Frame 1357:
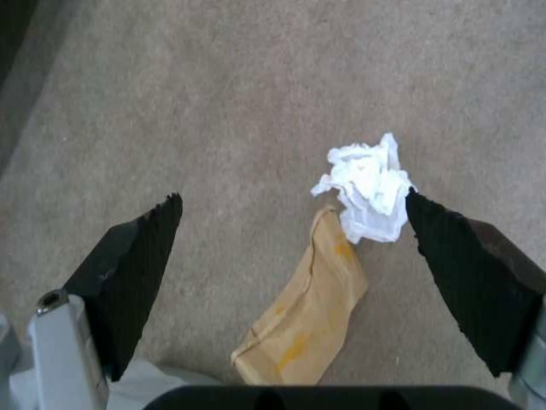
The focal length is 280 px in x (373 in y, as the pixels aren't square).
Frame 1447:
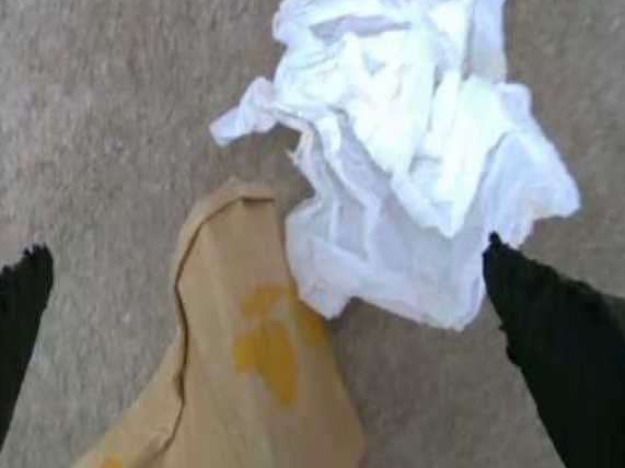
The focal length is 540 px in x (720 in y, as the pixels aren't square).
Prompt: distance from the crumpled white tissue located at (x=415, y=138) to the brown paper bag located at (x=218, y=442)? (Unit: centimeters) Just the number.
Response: 9.9

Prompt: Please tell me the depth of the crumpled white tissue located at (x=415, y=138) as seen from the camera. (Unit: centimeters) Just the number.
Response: 18.7

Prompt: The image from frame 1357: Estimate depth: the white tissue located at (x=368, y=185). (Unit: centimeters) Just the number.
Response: 31.9

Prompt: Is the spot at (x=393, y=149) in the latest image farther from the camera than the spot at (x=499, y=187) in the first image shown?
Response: no

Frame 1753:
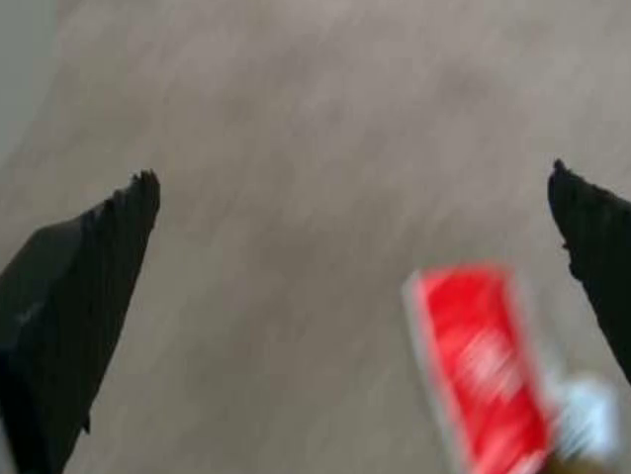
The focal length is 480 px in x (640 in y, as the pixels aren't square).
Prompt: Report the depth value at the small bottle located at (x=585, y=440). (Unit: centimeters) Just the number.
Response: 37.1

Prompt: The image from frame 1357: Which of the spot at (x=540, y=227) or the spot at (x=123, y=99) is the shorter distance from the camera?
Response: spot at (x=540, y=227)

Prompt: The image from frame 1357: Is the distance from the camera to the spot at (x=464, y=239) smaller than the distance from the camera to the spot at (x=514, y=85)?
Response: yes

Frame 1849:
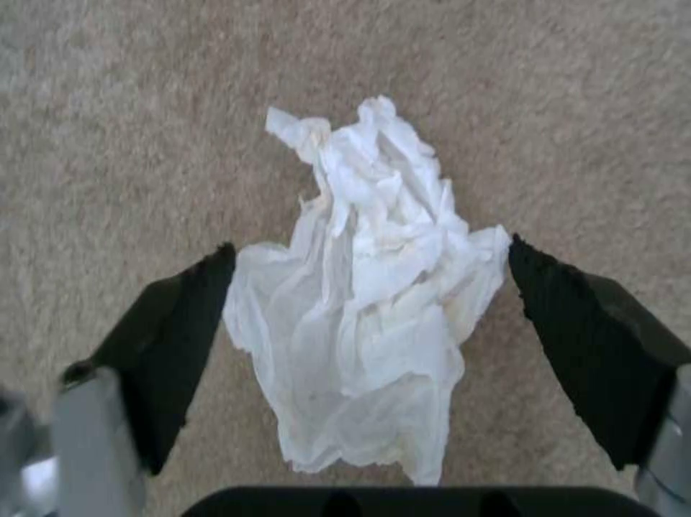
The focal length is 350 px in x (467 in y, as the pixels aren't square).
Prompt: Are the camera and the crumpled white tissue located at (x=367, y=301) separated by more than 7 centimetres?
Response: yes

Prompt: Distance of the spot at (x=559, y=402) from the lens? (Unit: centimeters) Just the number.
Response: 12.9

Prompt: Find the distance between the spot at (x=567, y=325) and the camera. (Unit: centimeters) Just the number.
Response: 9.3

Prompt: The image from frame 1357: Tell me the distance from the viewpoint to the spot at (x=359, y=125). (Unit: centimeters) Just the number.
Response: 34.9

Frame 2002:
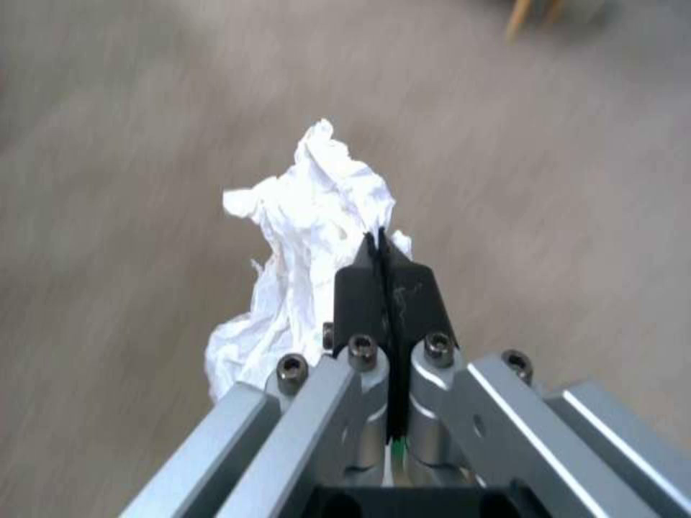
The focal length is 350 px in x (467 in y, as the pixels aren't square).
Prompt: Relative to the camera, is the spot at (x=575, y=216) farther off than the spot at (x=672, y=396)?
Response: yes

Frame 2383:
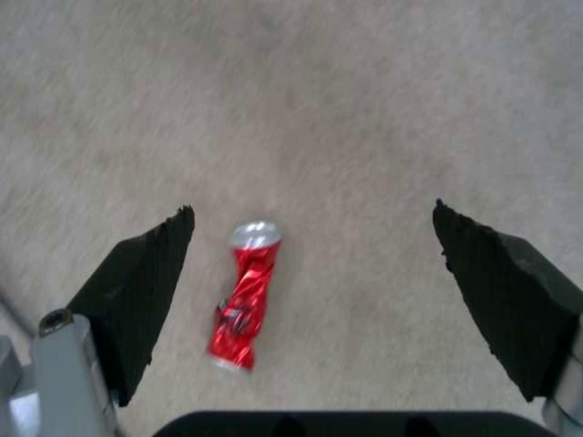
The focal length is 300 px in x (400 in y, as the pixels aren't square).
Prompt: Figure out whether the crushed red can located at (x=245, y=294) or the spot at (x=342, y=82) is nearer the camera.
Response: crushed red can located at (x=245, y=294)

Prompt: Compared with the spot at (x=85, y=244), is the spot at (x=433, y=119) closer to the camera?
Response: no

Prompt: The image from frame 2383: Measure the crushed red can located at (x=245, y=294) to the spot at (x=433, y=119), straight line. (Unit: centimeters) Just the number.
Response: 29.8

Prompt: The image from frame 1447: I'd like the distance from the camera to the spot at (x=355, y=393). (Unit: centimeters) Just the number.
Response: 21.1

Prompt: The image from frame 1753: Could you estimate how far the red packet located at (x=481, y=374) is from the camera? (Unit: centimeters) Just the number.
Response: 41.8

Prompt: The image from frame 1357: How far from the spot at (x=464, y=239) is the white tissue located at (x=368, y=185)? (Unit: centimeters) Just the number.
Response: 23.7

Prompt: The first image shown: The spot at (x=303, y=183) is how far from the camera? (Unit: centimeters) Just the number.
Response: 37.0

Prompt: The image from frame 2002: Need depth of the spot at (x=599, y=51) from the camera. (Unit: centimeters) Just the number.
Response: 118.2

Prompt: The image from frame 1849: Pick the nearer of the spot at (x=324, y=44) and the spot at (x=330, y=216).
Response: spot at (x=330, y=216)

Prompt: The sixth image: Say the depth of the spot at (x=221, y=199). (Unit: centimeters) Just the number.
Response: 32.5

